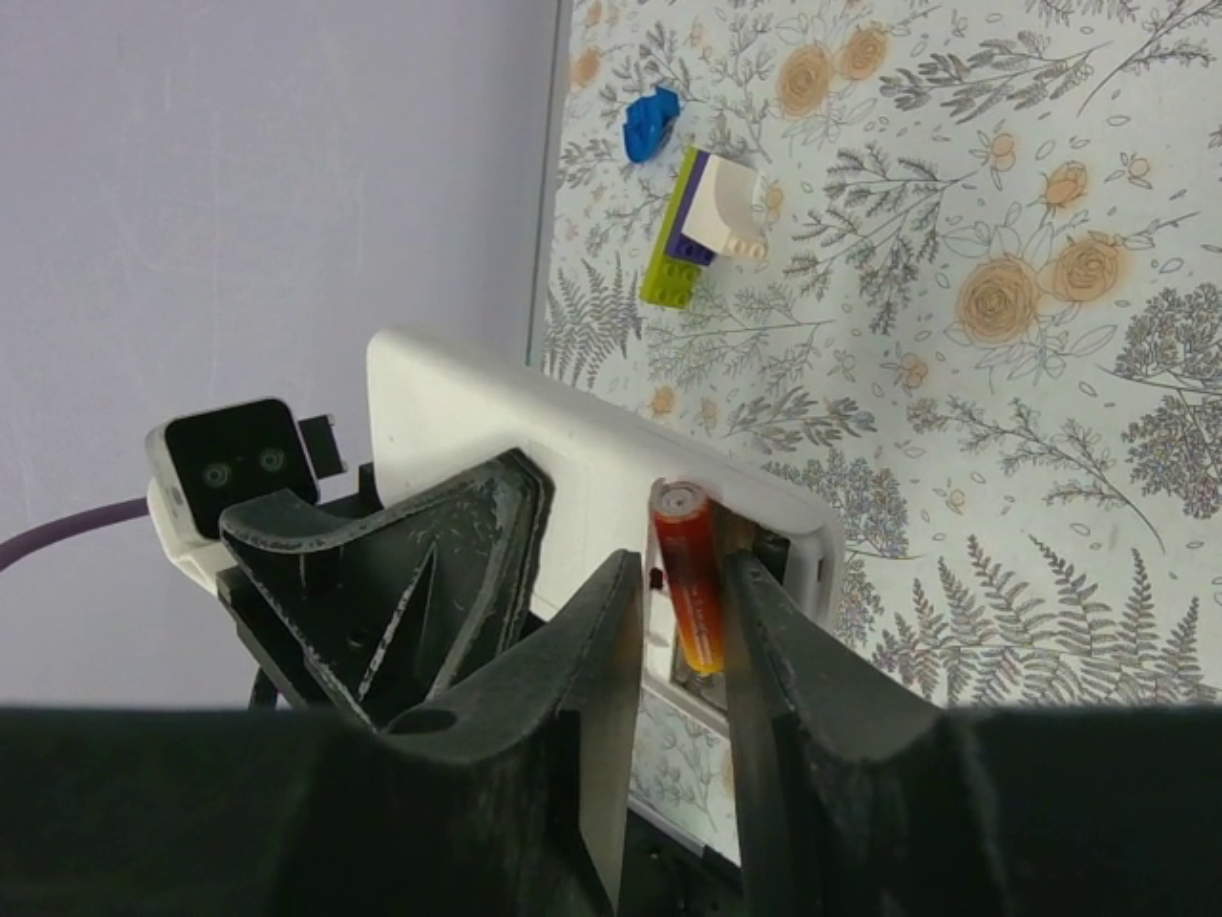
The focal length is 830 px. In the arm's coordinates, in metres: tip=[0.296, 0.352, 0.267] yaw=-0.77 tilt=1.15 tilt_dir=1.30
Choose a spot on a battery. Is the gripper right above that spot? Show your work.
Battery: at (680, 505)
Where the gripper would land: (681, 569)
Gap right in the image ≈ 0.007 m
Gap up in the image ≈ 0.012 m
Image right, in the arm's axes = (cos(yaw), sin(yaw)) = (cos(-0.77), sin(-0.77)) = (0.718, -0.696)
Image up, in the arm's axes = (-sin(yaw), cos(yaw)) = (0.696, 0.718)
Move = gap right · image right + gap up · image up = 0.007 · (0.718, -0.696) + 0.012 · (0.696, 0.718) = (0.013, 0.004) m
Goal = tip + move = (0.296, 0.352) + (0.013, 0.004) = (0.309, 0.356) m
Distance to move = √(0.013² + 0.004²) = 0.014 m
Lined up (within 0.02 m)? 0.014 < 0.02, so yes
